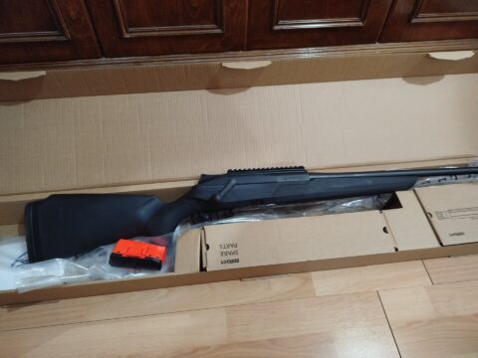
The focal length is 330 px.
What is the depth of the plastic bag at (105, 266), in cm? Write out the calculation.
Edges: (16, 276), (175, 252)
True size ≈ 28.5 cm
Size in pixels = √((175 − 16)² + (276 − 252)²) = 161 px
Depth = focal length × true size ÷ size in pixels = 330 × 28.5 ÷ 161 = 58.4 cm
